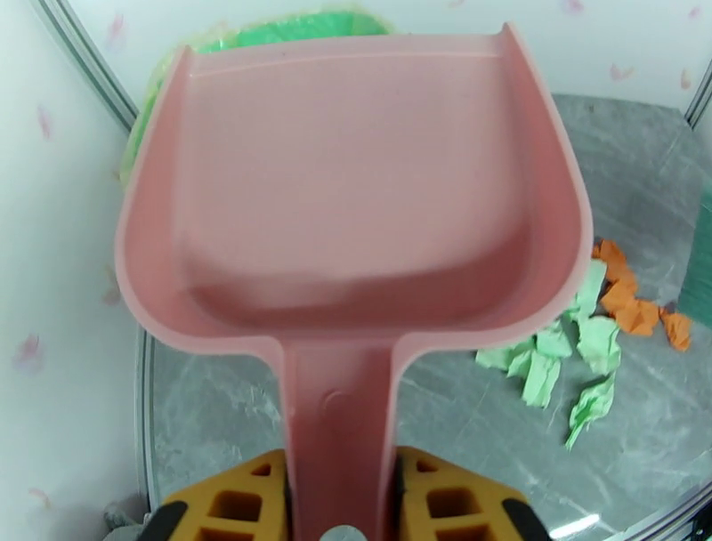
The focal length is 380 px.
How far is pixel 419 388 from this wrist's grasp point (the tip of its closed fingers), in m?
0.321

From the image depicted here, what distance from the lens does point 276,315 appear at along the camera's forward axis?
11.5cm

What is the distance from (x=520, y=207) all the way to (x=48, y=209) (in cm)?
50.1

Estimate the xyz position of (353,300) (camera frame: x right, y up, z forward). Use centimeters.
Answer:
(0.2, -0.6, 11.3)

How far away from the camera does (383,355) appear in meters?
0.069

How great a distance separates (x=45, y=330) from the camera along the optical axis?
0.328 m

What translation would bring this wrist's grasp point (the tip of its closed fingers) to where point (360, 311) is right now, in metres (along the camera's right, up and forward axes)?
(0.002, 0.039, 0.022)

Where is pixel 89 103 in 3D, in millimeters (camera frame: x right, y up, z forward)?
(-390, 266, 410)

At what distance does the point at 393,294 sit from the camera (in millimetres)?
113

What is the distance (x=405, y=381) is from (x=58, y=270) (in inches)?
17.68

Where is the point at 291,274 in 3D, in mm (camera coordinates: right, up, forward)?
(-17, 1, 116)

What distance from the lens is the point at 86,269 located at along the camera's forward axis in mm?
423

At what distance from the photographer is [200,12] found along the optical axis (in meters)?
0.372

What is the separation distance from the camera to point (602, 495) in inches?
11.85

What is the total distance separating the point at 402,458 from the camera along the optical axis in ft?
0.268

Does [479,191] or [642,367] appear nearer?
[479,191]

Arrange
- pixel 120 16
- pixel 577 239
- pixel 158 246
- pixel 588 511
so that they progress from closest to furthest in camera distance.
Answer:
pixel 577 239 → pixel 158 246 → pixel 588 511 → pixel 120 16

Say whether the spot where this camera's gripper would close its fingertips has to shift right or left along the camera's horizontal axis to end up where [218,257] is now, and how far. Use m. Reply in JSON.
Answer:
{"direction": "left", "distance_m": 0.044}

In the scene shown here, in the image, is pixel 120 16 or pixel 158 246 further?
pixel 120 16

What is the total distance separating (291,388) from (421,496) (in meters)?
0.036

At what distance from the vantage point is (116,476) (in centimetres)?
38.2

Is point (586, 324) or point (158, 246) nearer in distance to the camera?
point (158, 246)

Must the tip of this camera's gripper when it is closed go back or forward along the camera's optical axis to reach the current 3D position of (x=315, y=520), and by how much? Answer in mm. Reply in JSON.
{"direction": "back", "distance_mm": 21}

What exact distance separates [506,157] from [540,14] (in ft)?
1.681

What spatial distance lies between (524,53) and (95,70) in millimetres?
568

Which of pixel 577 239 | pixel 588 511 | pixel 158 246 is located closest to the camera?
pixel 577 239

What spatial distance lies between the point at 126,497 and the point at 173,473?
11.1 cm
